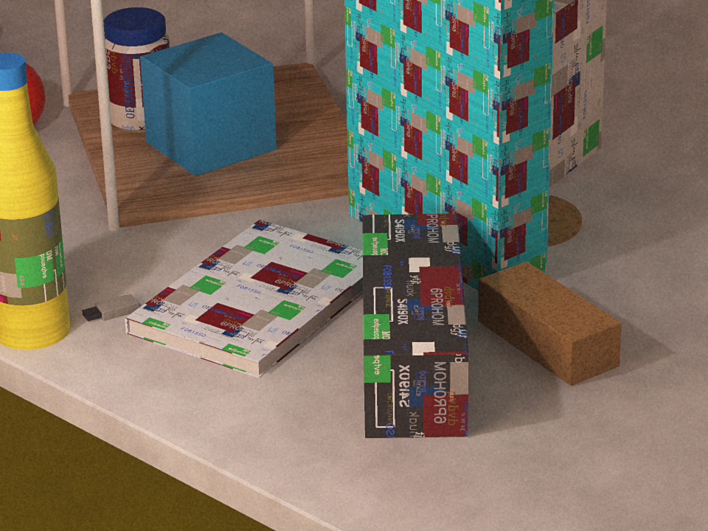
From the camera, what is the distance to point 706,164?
2.067 meters

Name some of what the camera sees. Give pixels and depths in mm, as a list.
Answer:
- box (209, 103): 2013 mm

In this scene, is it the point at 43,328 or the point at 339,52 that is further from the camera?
the point at 339,52

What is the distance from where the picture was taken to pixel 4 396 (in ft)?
9.792

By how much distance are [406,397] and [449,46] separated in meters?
0.291

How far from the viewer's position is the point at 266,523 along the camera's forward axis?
166.1 cm

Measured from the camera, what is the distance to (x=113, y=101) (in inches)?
82.67

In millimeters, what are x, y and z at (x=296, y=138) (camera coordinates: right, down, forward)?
(-52, -113, 2098)

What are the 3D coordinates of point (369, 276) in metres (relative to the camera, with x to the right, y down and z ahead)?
(0.011, 0.009, 1.764)

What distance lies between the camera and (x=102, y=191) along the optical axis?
6.660ft

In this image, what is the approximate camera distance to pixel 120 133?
6.929 feet

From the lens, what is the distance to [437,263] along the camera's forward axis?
177.9 centimetres

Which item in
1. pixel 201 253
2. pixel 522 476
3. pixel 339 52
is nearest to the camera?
pixel 522 476

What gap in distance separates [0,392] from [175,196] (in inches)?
41.44

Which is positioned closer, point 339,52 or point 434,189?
point 434,189

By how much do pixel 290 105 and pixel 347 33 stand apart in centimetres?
25.6

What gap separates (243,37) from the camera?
231.8 cm

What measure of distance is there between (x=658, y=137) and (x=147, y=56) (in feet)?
1.516
